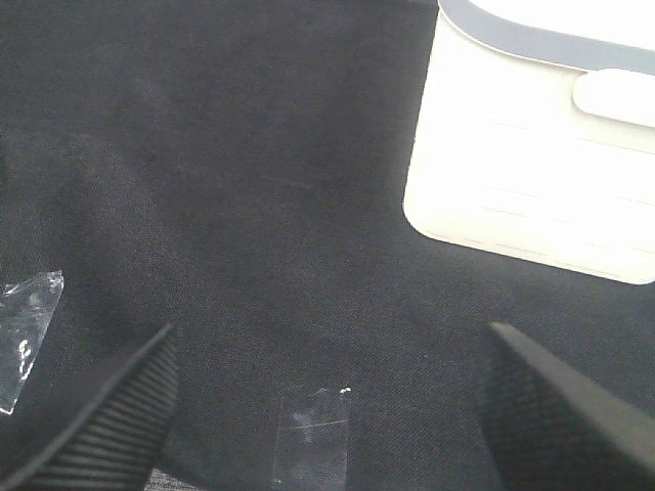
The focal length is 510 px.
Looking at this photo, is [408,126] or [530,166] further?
[408,126]

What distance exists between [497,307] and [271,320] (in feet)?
0.54

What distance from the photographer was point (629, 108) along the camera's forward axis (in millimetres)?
256

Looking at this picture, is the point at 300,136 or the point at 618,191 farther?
the point at 300,136

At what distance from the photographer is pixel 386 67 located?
51.9cm

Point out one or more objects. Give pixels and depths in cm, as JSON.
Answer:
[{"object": "smooth white plastic bin", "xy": [532, 184], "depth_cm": 32.4}]

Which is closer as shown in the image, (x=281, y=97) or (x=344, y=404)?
(x=344, y=404)

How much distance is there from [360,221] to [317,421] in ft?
0.52

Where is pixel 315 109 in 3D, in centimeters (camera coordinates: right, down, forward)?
(-1.1, -11.0, 47.8)

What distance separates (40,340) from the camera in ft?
1.11

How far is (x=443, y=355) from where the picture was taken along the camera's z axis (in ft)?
1.15

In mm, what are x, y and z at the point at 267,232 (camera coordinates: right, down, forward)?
(-47, 4, 397)

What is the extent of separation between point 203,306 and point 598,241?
0.28m

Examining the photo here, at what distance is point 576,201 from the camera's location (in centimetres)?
32.8

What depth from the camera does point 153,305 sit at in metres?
0.36

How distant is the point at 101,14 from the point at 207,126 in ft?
0.63

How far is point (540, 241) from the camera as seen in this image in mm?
373

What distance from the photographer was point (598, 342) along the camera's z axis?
1.197ft
